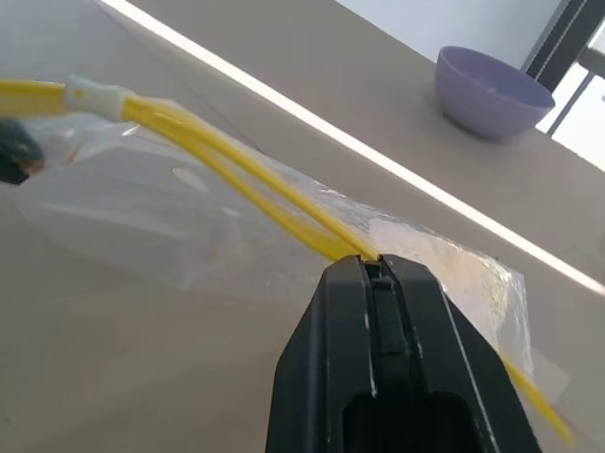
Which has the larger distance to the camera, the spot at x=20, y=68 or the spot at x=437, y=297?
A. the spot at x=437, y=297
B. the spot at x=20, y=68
B
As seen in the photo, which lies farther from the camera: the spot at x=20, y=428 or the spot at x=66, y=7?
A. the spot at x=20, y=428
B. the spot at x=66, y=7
B
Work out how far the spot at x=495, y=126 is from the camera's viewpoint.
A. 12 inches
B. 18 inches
B
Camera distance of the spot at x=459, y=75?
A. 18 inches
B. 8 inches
A
